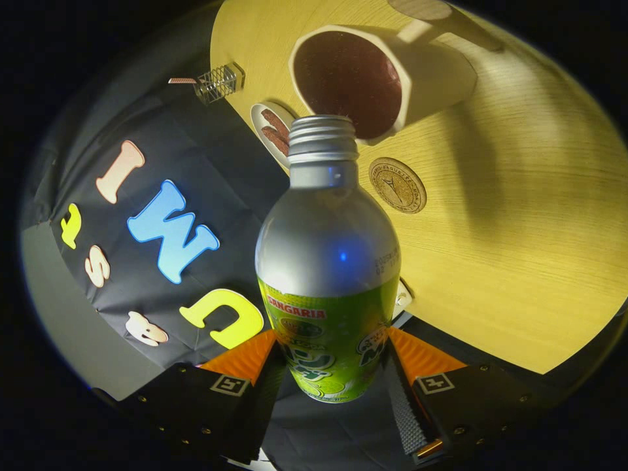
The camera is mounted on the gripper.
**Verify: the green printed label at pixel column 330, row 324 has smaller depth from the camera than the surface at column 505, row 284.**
Yes

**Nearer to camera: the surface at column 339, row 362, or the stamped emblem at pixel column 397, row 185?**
The surface at column 339, row 362

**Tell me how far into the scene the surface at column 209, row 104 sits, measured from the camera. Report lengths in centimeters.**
57.3 cm

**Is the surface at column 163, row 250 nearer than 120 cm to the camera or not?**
Yes

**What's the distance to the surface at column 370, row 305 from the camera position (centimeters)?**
8.0 cm

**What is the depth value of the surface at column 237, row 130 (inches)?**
24.8 in

